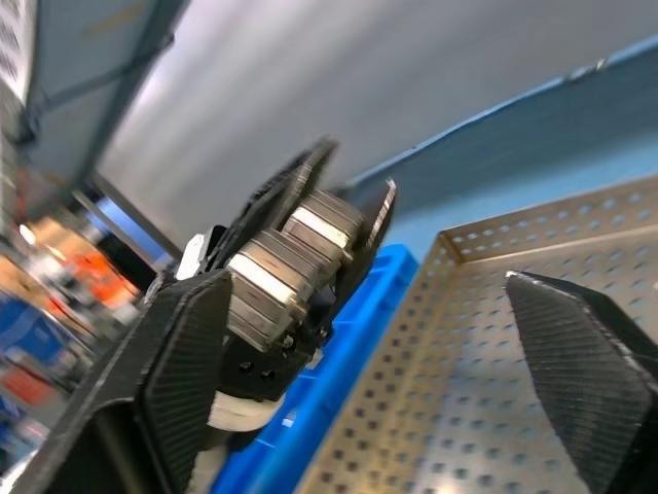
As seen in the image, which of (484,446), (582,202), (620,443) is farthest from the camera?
(582,202)

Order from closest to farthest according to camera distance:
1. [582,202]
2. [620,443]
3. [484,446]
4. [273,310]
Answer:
[620,443]
[273,310]
[484,446]
[582,202]

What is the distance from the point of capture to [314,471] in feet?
0.779

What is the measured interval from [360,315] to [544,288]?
21.7 cm

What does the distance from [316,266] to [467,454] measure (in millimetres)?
171

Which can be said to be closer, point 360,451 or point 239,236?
point 239,236

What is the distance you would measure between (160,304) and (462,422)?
0.746 feet

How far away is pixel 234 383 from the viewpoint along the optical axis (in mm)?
148

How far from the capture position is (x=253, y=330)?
12.4 cm

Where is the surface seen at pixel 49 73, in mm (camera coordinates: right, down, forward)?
(-323, -205, 475)

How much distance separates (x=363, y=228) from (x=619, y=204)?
0.681 ft

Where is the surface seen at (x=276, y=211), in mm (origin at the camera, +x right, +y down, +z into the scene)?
(-16, -12, 141)

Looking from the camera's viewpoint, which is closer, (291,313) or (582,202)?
(291,313)

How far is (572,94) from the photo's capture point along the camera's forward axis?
0.461 m

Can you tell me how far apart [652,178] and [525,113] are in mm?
294

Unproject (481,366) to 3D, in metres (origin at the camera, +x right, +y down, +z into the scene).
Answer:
(0.106, 0.080, 0.269)

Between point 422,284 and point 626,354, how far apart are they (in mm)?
265

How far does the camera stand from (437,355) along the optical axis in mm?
302

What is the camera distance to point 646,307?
8.81 inches

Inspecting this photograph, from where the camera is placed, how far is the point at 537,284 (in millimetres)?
90

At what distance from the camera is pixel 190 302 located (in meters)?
0.077

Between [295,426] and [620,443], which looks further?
[295,426]

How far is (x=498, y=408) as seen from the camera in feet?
0.780
